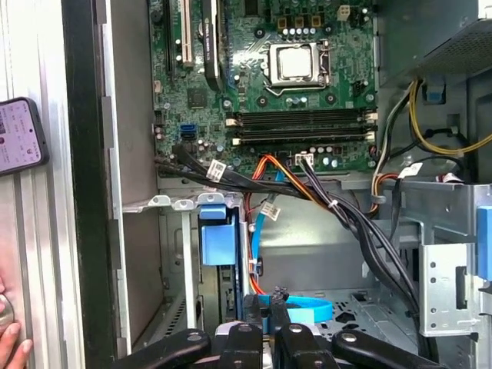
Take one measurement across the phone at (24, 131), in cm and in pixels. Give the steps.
Actual size: about 8.2 cm
Opposite edges: (24, 97), (24, 169)
Size in the image = 169 - 97 = 72 px
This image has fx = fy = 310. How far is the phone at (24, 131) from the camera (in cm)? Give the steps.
Distance from the camera = focal length * actual size / size in the image = 310 * 8.2 / 72 = 35.3 cm
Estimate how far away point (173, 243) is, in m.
0.356
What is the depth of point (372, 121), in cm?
32.6
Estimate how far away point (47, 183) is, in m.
0.360
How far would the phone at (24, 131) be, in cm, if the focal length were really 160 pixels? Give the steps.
Distance from the camera = focal length * actual size / size in the image = 160 * 8.2 / 72 = 18.2 cm
